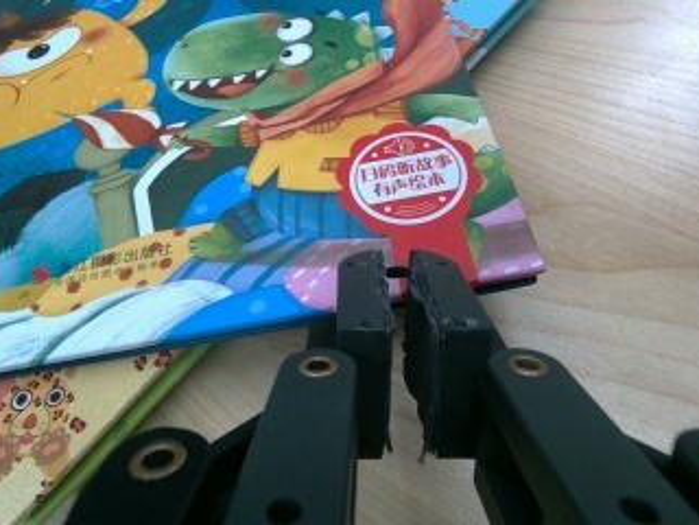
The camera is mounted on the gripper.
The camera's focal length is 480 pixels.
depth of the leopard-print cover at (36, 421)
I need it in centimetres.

11.2 cm

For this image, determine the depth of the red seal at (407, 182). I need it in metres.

0.123 m

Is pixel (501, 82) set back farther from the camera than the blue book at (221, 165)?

Yep

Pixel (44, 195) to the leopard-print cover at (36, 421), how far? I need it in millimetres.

64 mm

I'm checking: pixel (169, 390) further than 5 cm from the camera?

Yep

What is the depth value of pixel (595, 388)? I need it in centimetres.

11.8 cm

